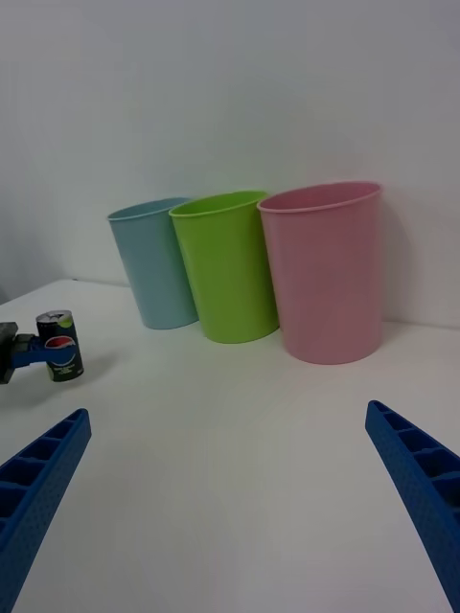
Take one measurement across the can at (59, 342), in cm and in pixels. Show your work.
Real span ≈ 11.3 cm
Opposite edges: (52, 310), (68, 380)
Span in pixels = √((68 − 52)² + (380 − 310)²) = 72 px
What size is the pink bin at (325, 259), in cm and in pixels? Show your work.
Real span ≈ 25.0 cm
Opposite edges: (319, 185), (319, 363)
Span in pixels = 363 − 185 = 178 px
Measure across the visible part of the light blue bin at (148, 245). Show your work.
Real span ≈ 25.1 cm
Opposite edges: (146, 202), (170, 327)
Span in pixels = √((170 − 146)² + (327 − 202)²) = 127 px
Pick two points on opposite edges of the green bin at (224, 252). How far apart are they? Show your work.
Real span ≈ 24.8 cm
Opposite edges: (216, 195), (245, 341)
Span in pixels = √((245 − 216)² + (341 − 195)²) = 149 px
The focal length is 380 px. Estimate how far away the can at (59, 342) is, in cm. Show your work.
Depth = focal length × real span / span in pixels = 380 × 11.3 / 72 = 59.6 cm
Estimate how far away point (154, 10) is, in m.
0.563
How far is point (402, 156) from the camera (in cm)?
45.8
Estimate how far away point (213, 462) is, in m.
0.388
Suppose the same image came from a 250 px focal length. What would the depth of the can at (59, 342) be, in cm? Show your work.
Depth = focal length × real span / span in pixels = 250 × 11.3 / 72 = 39.2 cm
